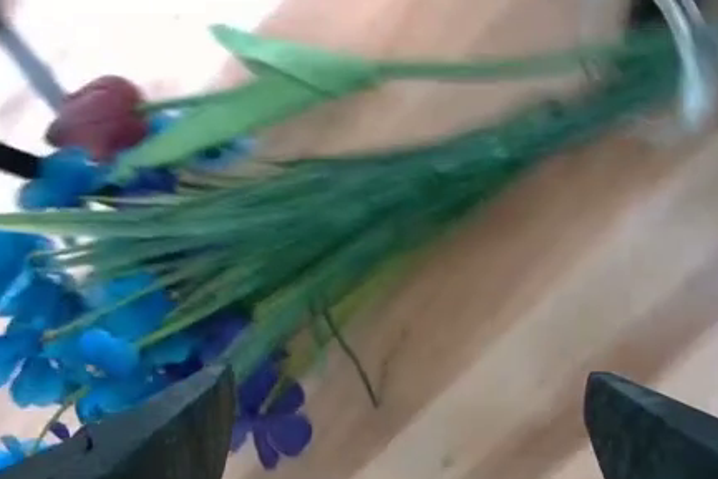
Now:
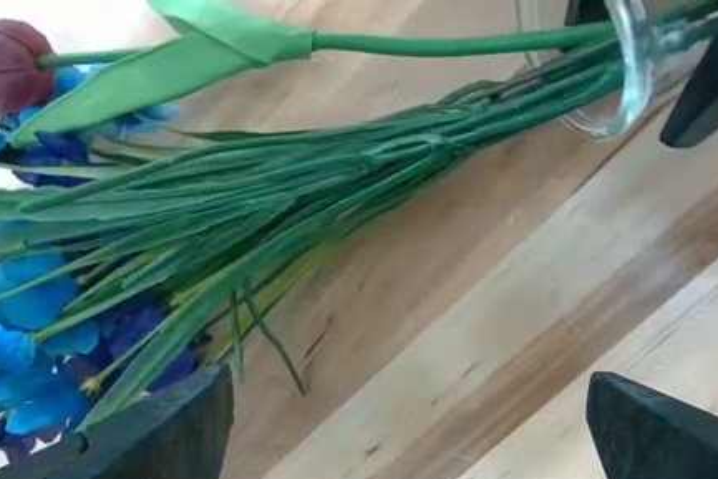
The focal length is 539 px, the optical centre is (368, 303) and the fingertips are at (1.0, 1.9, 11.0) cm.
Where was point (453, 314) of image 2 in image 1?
[523, 324]
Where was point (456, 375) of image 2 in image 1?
[527, 386]
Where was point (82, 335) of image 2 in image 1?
[175, 347]
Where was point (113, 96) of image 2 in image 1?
[199, 133]
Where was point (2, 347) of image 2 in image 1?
[109, 353]
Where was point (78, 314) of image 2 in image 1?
[172, 326]
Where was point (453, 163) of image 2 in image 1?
[520, 175]
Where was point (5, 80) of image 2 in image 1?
[107, 126]
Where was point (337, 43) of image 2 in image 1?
[403, 72]
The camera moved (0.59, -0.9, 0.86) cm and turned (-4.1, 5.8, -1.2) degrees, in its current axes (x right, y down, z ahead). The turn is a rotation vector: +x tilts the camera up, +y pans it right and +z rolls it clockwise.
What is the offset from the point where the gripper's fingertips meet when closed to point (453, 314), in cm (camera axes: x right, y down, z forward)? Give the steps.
Same point in image 1: (523, 324)
Lens distortion: small
With the camera's turn undone = (523, 324) rotated by (4.1, -5.8, 1.2) degrees = (465, 288)
Disparity in y = 288 − 314 = -26 px
Pixels from centre = 288 − 303 = -15 px
Depth = (focal length × move down − pixels from centre × move ahead) ÷ disparity = (539 × (-0.9) − (-15) × 0.86) ÷ (-26) = (-485.1 − (-12.9)) ÷ (-26) = -472.2 ÷ (-26) = 18.2 cm
Right of the camera = (x − centre x) × depth ÷ focal length = (453 − 368) × 18.2 ÷ 539 = 2.9 cm
Down from the camera = (y − centre y) × depth ÷ focal length = (314 − 303) × 18.2 ÷ 539 = 0.4 cm
From the fingertips = (right, down, depth) − fingertips = (2.9, 0.4, 18.2) − (1.0, 1.9, 11.0) = (1.9, -1.5, 7.2) cm
Between the fingers? no
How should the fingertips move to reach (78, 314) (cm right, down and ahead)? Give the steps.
Same point in image 1: (172, 326)
Lens distortion: small
With the camera's turn undone = (172, 326) rotated by (4.1, -5.8, 1.2) degrees = (108, 283)
Disparity in y = 283 − 314 = -31 px
Pixels from centre = 283 − 303 = -20 px
Depth = (focal length × move down − pixels from centre × move ahead) ÷ disparity = (539 × (-0.9) − (-20) × 0.86) ÷ (-31) = (-485.1 − (-17.2)) ÷ (-31) = -467.9 ÷ (-31) = 15.1 cm
Right of the camera = (x − centre x) × depth ÷ focal length = (78 − 368) × 15.1 ÷ 539 = -8.1 cm
Down from the camera = (y − centre y) × depth ÷ focal length = (314 − 303) × 15.1 ÷ 539 = 0.3 cm
From the fingertips = (right, down, depth) − fingertips = (-8.1, 0.3, 15.1) − (1.0, 1.9, 11.0) = (-9.1, -1.6, 4.1) cm
Between the fingers? no
